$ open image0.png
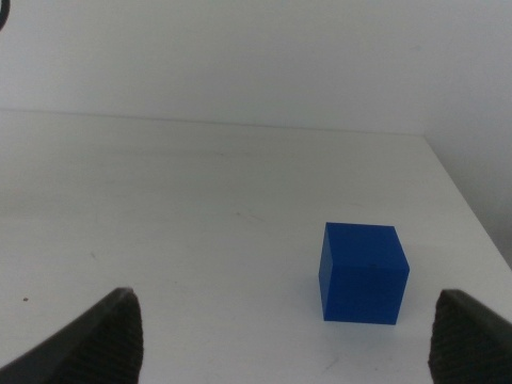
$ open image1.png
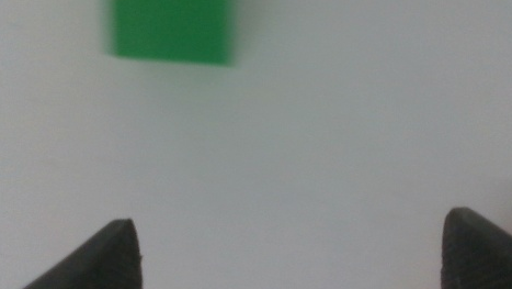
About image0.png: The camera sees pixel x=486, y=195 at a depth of 70cm.
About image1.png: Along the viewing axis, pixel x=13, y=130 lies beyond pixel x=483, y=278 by 16cm.
